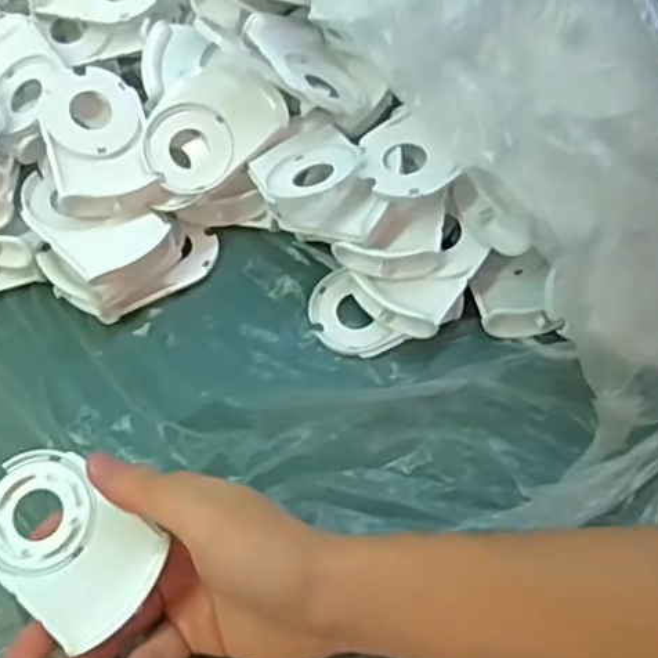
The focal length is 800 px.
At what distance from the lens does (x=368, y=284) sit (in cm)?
43.9

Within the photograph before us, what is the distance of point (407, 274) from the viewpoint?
438 mm

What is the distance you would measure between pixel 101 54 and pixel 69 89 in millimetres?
58

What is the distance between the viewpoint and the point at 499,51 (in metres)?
0.385

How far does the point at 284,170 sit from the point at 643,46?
0.192 meters

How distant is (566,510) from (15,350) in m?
0.302

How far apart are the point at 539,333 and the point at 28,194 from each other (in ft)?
0.965

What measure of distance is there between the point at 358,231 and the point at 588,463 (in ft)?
0.537

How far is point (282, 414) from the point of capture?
422mm

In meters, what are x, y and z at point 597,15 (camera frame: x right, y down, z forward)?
(0.130, -0.152, 0.378)

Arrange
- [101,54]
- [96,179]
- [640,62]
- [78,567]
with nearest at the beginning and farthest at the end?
[78,567] → [640,62] → [96,179] → [101,54]

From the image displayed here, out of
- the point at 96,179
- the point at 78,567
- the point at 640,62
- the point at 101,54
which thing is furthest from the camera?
the point at 101,54

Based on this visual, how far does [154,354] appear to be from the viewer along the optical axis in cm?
44.6

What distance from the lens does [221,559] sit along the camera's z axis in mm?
320

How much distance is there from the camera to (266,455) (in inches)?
16.22

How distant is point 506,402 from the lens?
0.420m

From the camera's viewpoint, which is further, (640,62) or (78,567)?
(640,62)

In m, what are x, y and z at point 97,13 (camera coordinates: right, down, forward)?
(-0.143, -0.195, 0.472)

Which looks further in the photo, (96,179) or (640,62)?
(96,179)

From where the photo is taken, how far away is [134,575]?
342 mm

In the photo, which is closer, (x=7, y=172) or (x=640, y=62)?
(x=640, y=62)

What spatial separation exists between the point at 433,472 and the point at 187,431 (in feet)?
0.420

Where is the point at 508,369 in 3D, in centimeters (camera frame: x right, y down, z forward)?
(9.0, 2.0, 41.1)
